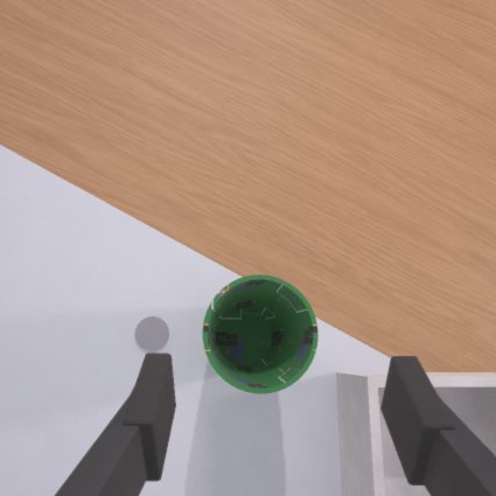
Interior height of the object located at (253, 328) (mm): 74 millimetres
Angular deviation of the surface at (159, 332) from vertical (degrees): 90°
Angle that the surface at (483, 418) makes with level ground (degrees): 1°
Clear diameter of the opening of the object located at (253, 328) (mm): 61 millimetres
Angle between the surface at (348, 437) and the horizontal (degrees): 90°
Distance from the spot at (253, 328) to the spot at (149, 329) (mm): 77 millimetres
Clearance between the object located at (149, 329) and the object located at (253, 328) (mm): 32 millimetres
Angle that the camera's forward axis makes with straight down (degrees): 16°
